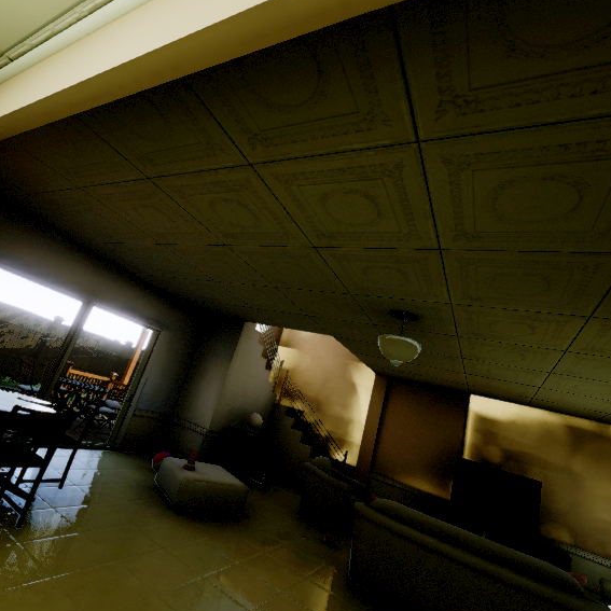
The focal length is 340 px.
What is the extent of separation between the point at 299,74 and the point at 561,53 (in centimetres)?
93

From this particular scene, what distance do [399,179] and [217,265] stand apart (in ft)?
8.85

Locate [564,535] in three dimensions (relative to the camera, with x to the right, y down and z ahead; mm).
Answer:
(4322, 3843, 6079)

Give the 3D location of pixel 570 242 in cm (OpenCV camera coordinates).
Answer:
(151, -36, 204)

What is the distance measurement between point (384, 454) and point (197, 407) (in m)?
4.13

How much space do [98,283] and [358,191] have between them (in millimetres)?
4678

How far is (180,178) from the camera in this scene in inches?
97.2

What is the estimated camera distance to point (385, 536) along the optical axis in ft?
11.5

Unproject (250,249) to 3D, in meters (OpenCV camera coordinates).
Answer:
(-0.55, -0.56, 3.35)

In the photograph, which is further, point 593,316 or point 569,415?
point 569,415

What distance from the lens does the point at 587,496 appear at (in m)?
6.14

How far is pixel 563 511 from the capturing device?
619 centimetres

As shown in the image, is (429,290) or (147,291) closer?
(429,290)

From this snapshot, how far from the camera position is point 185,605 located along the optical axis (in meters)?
2.46

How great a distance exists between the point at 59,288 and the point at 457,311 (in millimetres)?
5073

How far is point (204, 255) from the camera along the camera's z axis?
12.7 ft

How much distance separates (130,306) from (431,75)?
18.4 ft

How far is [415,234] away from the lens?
236 cm

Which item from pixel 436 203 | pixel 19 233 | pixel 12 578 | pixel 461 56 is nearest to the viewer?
pixel 461 56

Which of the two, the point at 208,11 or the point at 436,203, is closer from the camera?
the point at 208,11

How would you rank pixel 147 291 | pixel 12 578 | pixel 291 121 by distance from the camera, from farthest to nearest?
pixel 147 291, pixel 12 578, pixel 291 121

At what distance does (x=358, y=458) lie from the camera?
780 cm

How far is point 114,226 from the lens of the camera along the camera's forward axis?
149 inches
